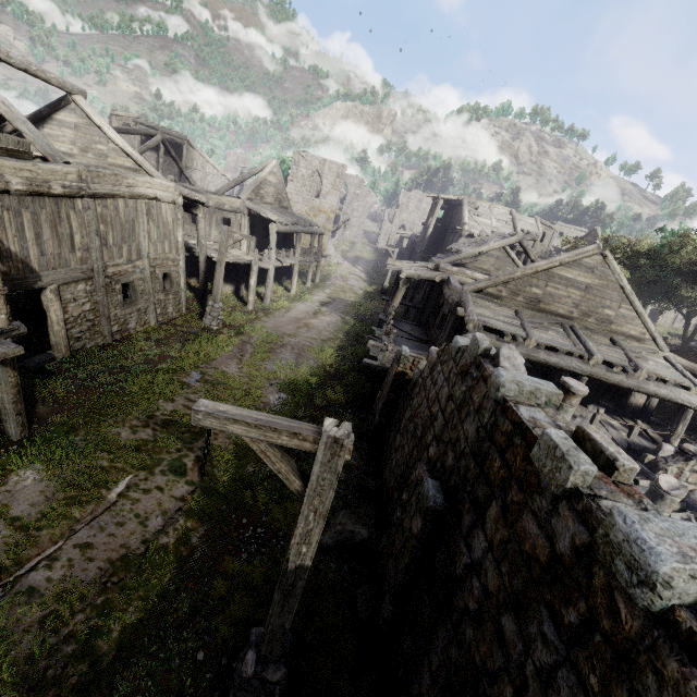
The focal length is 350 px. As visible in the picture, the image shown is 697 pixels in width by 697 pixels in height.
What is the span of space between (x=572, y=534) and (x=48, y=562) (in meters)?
7.76

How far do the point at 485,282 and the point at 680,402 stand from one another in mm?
8069

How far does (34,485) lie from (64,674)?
12.4 ft

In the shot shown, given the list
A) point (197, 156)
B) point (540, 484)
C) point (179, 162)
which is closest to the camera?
point (540, 484)

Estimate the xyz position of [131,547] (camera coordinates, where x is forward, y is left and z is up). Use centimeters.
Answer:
(638, 398, -364)

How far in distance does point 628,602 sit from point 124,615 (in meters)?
6.67

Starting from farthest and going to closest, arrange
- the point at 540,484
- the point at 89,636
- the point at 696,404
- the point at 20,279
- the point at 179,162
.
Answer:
the point at 179,162 > the point at 696,404 > the point at 20,279 > the point at 89,636 > the point at 540,484

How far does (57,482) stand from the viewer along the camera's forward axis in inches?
279

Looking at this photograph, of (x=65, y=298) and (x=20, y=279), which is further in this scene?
(x=65, y=298)

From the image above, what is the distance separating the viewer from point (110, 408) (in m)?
9.66

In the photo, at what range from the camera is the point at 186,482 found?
7988 millimetres

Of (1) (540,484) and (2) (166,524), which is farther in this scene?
(2) (166,524)

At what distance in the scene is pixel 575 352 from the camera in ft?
40.9

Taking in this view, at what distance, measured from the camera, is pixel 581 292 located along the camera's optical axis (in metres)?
14.0

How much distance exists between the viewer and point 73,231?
10.8 metres

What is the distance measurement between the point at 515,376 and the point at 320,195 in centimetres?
4024

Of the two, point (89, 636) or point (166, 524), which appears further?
point (166, 524)

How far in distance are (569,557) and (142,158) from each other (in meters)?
18.5

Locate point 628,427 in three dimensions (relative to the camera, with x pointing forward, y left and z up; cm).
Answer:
(1434, -1154, -325)

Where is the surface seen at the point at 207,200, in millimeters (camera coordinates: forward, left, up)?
(22188, 8979, 9395)

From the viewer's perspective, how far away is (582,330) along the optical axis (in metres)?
14.1

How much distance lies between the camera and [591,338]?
45.8 ft

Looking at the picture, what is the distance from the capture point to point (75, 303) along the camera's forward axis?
11.3 meters
